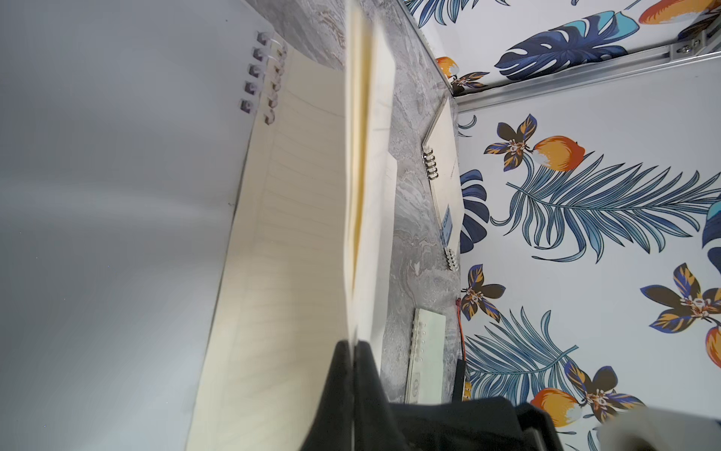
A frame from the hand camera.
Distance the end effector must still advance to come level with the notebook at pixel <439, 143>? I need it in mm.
Roughly 369 millimetres.
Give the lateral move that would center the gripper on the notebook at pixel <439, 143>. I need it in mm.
Right: 143 millimetres.
